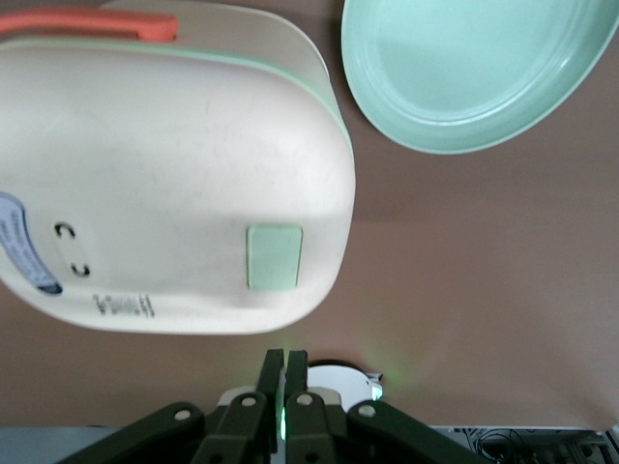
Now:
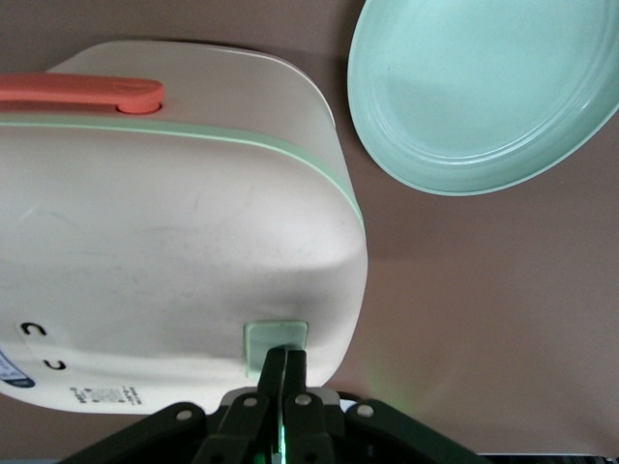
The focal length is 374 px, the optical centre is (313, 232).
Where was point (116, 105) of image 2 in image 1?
[137, 33]
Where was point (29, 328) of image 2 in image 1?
[61, 229]
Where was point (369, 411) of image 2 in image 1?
on the gripper
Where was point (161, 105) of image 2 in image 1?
[175, 37]
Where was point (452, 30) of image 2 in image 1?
out of view
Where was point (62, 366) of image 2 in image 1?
[87, 272]
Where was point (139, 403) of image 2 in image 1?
[152, 315]
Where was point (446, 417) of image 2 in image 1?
[440, 387]
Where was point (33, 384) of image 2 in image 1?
[60, 290]
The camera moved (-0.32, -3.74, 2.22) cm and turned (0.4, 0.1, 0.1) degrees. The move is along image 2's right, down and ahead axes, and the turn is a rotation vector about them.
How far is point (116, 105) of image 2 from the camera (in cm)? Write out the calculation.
Match in image 1: (137, 33)
Lens distortion: small
With the camera's turn undone = (137, 33) rotated by (-0.4, -0.1, -0.1) degrees = (137, 36)
Disparity in y = 36 − 105 = -69 px
Pixels from centre = 36 − 232 = -196 px
Depth = (focal length × move down − pixels from centre × move ahead) ÷ disparity = (374 × (-3.74) − (-196) × 2.22) ÷ (-69) = (-1398.76 − (-435.12)) ÷ (-69) = -963.64 ÷ (-69) = 14.0 cm
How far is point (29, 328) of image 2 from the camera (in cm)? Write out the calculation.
Match in image 1: (61, 229)
Lens distortion: small
With the camera's turn undone = (61, 229) rotated by (-0.4, -0.1, -0.1) degrees = (60, 232)
Disparity in y = 232 − 328 = -96 px
Pixels from centre = 232 − 232 = 0 px
Depth = (focal length × move down − pixels from centre × move ahead) ÷ disparity = (374 × (-3.74) − 0 × 2.22) ÷ (-96) = (-1398.76 − 0) ÷ (-96) = -1398.76 ÷ (-96) = 14.6 cm
